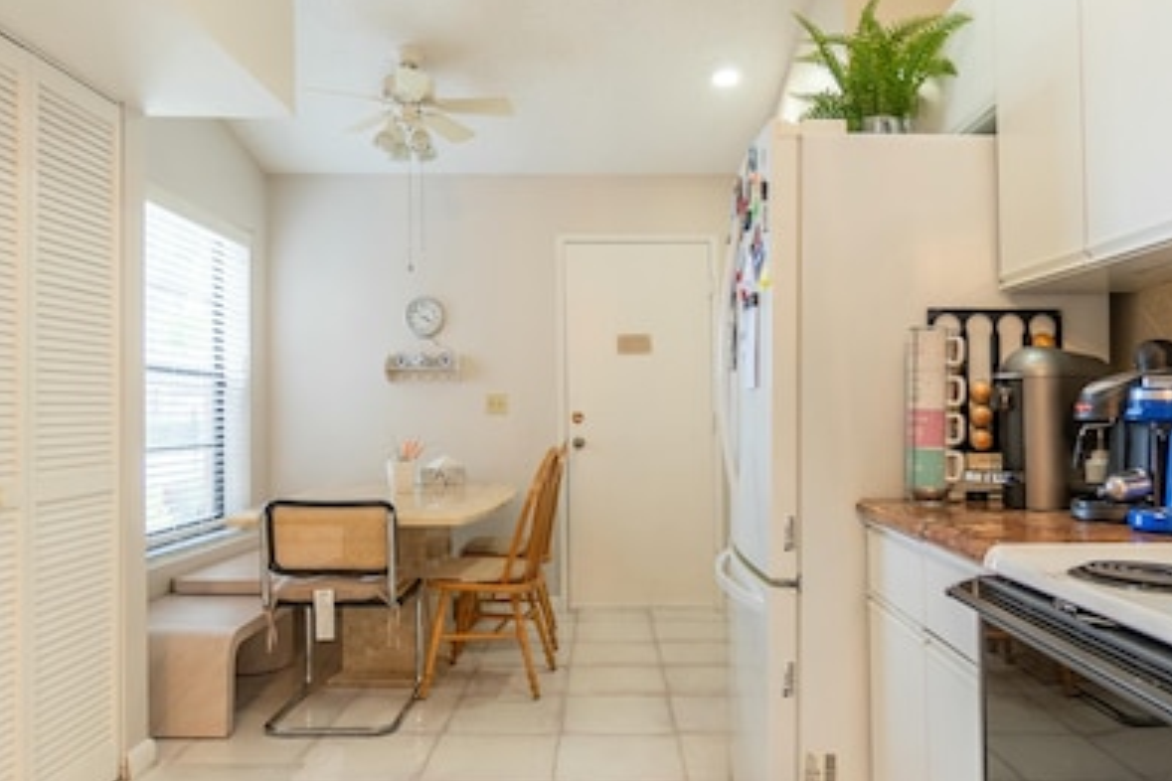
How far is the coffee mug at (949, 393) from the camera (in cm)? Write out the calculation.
Edge pixels: (905, 388), (966, 391)
Actual span ≈ 12.7 cm
Apparent span = √((966 − 905)² + (391 − 388)²) = 61 px
Focal length ≈ 840 px
Depth = focal length × actual span ÷ apparent span = 840 × 12.7 ÷ 61 = 174.9 cm
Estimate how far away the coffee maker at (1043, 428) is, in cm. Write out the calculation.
Edge pixels: (1060, 347), (1012, 506)
Actual span ≈ 32.7 cm
Apparent span = √((1060 − 1012)² + (506 − 347)²) = 166 px
Depth = focal length × actual span ÷ apparent span = 840 × 32.7 ÷ 166 = 165.5 cm
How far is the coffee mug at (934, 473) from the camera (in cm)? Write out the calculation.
Edge pixels: (905, 473), (963, 473)
Actual span ≈ 12.2 cm
Apparent span = 963 − 905 = 58 px
Depth = focal length × actual span ÷ apparent span = 840 × 12.2 ÷ 58 = 176.7 cm
